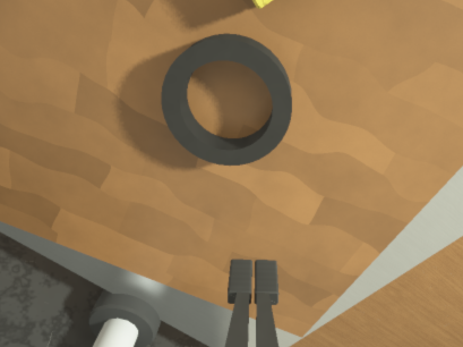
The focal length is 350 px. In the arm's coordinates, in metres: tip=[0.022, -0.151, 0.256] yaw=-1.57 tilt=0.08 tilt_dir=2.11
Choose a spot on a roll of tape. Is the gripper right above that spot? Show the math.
Roll of tape: pixel (204, 137)
Spot straight below the gripper: (270, 113)
Gap right in the picture ≈ -0.057 m
Gap up in the picture ≈ -0.020 m
Picture right, in the arm's axes = (cos(yaw), sin(yaw)) = (cos(-1.57), sin(-1.57)) = (0.001, -1.000)
Picture up, in the arm's axes = (-sin(yaw), cos(yaw)) = (1.000, 0.001)
Move = gap right × picture right + gap up × picture up = -0.057 × (0.001, -1.000) + (-0.020) × (1.000, 0.001) = (-0.020, 0.057) m
New position = tip + move = (0.022, -0.151) + (-0.020, 0.057) = (0.002, -0.094) m
Distance to move = √((-0.020)² + 0.057²) = 0.060 m
Lined up (within 0.02 m)? 0.060 ≥ 0.02, so no
